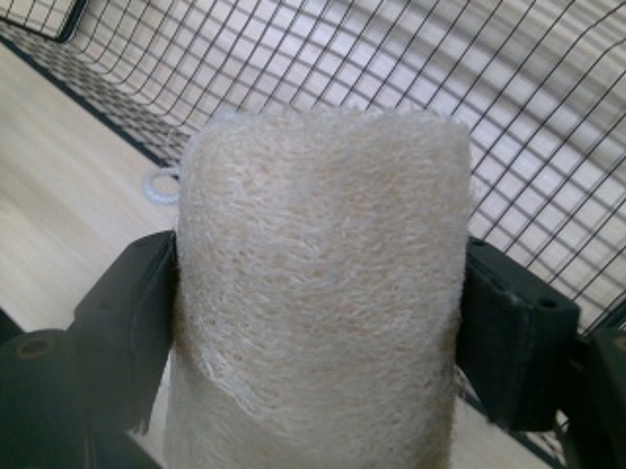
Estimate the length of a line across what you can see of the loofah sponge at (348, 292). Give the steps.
Physical size ≈ 5.3 cm
Edge pixels: (180, 283), (459, 299)
Size in pixels = √((459 - 180)² + (299 - 283)²) = 279 px
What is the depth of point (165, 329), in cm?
8.4
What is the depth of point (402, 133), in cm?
6.9
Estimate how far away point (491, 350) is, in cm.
7.5
